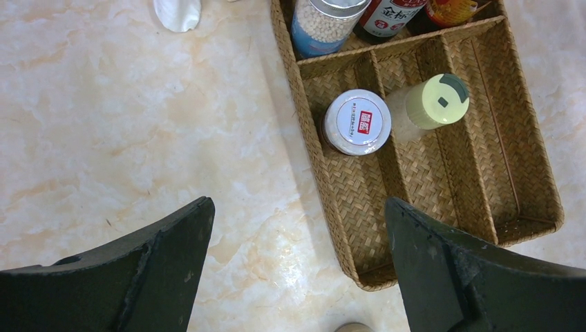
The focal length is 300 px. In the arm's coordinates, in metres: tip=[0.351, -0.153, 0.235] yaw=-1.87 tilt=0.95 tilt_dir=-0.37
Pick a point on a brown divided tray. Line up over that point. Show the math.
Brown divided tray: at (470, 173)
Where the gripper would land: (280, 195)
Gap right in the picture: about 0.216 m
Gap up in the picture: about 0.026 m
Picture right, in the arm's axes = (cos(yaw), sin(yaw)) = (cos(-1.87), sin(-1.87)) = (-0.295, -0.956)
Picture up, in the arm's axes = (-sin(yaw), cos(yaw)) = (0.956, -0.295)
Move = gap right * picture right + gap up * picture up = 0.216 * (-0.295, -0.956) + 0.026 * (0.956, -0.295) = (-0.039, -0.214) m
Target = tip + move = (0.351, -0.153) + (-0.039, -0.214) = (0.312, -0.367) m
Distance to move = sqrt((-0.039)^2 + (-0.214)^2) = 0.218 m
Lined up before moving (within 0.02 m)? 0.218 >= 0.02, so no
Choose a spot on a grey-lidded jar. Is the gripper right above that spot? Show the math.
Grey-lidded jar: at (324, 17)
Where the gripper would land: (280, 195)
Gap right in the picture: about 0.030 m
Gap up in the picture: about 0.145 m
Picture right, in the arm's axes = (cos(yaw), sin(yaw)) = (cos(-1.87), sin(-1.87)) = (-0.295, -0.956)
Picture up, in the arm's axes = (-sin(yaw), cos(yaw)) = (0.956, -0.295)
Move = gap right * picture right + gap up * picture up = 0.030 * (-0.295, -0.956) + 0.145 * (0.956, -0.295) = (0.130, -0.071) m
Target = tip + move = (0.351, -0.153) + (0.130, -0.071) = (0.481, -0.224) m
Distance to move = sqrt(0.130^2 + (-0.071)^2) = 0.148 m
Lined up (within 0.02 m)? 0.148 >= 0.02, so no
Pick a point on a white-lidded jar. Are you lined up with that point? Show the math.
White-lidded jar: at (356, 117)
Where the gripper would land: (280, 195)
Gap right in the picture: about 0.066 m
Gap up in the picture: about 0.073 m
Picture right, in the arm's axes = (cos(yaw), sin(yaw)) = (cos(-1.87), sin(-1.87)) = (-0.295, -0.956)
Picture up, in the arm's axes = (-sin(yaw), cos(yaw)) = (0.956, -0.295)
Move = gap right * picture right + gap up * picture up = 0.066 * (-0.295, -0.956) + 0.073 * (0.956, -0.295) = (0.050, -0.085) m
Target = tip + move = (0.351, -0.153) + (0.050, -0.085) = (0.401, -0.238) m
Distance to move = sqrt(0.050^2 + (-0.085)^2) = 0.099 m
Lined up (within 0.02 m)? 0.099 >= 0.02, so no
